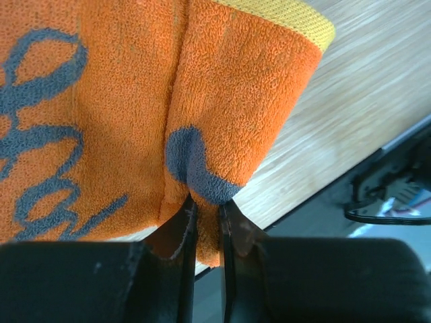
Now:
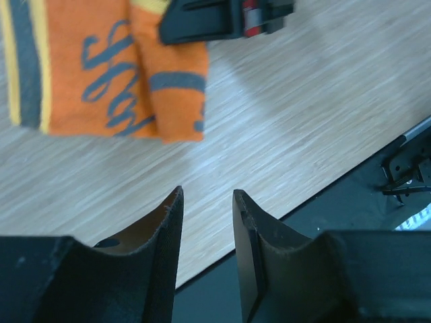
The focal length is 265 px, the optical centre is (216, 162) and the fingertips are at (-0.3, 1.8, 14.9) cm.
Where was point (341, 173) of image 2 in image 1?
[306, 197]
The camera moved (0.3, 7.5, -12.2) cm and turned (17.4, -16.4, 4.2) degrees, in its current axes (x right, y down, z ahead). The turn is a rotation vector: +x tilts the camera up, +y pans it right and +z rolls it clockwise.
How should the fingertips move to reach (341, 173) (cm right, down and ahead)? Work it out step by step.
Match in image 1: (306, 197)
Lens distortion: small
Corrected for the turn = (306, 197) rotated by (-17.4, 16.4, -4.2) degrees = (425, 288)
Disparity in y = 288 - 173 = 115 px
Pixels from centre = 288 - 162 = 126 px
Depth = (focal length * move down - pixels from centre * move ahead) / disparity = (265 * 7.5 - 126 * (-12.2)) / 115 = (1987.5 - (-1537.2)) / 115 = 3524.7 / 115 = 30.6 cm
Right of the camera = (x - centre x) * depth / focal length = (341 - 216) * 30.6 / 265 = 14.4 cm
Down from the camera = (y - centre y) * depth / focal length = (173 - 162) * 30.6 / 265 = 1.3 cm
From the fingertips = (right, down, depth) - fingertips = (14.4, 1.3, 30.6) - (-0.3, 1.8, 14.9) = (14.7, -0.5, 15.7) cm
Between the fingers? no
